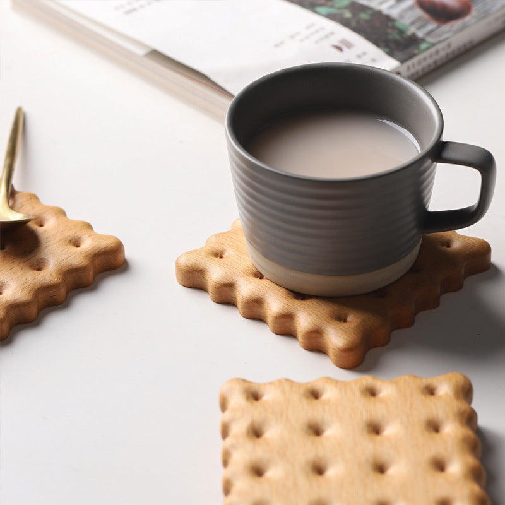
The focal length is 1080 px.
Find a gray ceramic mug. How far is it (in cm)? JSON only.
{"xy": [343, 207], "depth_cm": 42.3}
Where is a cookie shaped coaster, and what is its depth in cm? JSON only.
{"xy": [332, 314], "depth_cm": 45.9}
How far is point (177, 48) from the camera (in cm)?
61.0
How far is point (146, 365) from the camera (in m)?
0.46
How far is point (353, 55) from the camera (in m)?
0.61
